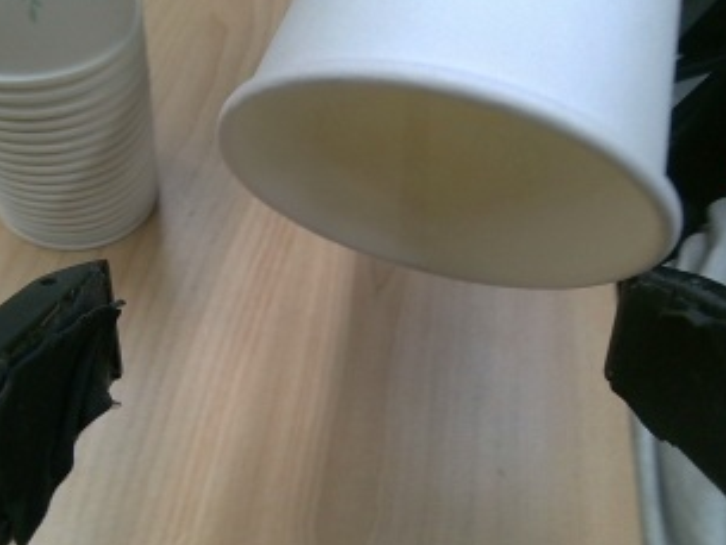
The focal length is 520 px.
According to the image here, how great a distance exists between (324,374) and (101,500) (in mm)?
97

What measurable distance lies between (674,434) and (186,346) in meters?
0.173

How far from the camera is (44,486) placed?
6.9 centimetres

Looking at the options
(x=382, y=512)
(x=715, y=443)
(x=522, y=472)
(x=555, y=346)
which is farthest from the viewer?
(x=555, y=346)

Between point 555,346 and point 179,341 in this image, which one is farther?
point 555,346

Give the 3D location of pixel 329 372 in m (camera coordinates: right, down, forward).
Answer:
(-0.015, 0.043, 0.220)

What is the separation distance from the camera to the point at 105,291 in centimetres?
8.6

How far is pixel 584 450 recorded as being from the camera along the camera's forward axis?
23.7cm

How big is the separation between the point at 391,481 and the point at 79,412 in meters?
0.153

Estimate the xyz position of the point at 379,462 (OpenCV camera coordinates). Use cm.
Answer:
(0.6, 7.6, 20.8)

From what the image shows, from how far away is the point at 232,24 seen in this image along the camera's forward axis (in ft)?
1.003

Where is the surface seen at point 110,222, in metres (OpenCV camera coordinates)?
(-0.107, -0.021, 0.209)

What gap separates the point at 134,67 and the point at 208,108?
10.8 cm

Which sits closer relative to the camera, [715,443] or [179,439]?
[715,443]

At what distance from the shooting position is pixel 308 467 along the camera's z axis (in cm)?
20.0

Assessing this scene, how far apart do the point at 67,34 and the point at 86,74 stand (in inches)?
0.52

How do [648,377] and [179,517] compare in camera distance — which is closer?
[648,377]

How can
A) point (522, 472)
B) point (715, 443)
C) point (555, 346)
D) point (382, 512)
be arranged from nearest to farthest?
point (715, 443)
point (382, 512)
point (522, 472)
point (555, 346)

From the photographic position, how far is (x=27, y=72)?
5.31 inches

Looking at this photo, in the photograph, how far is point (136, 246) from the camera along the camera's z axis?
0.730ft

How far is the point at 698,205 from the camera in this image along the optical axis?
36.7 cm

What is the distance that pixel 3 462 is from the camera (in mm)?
60

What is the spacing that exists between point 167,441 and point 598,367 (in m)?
0.200
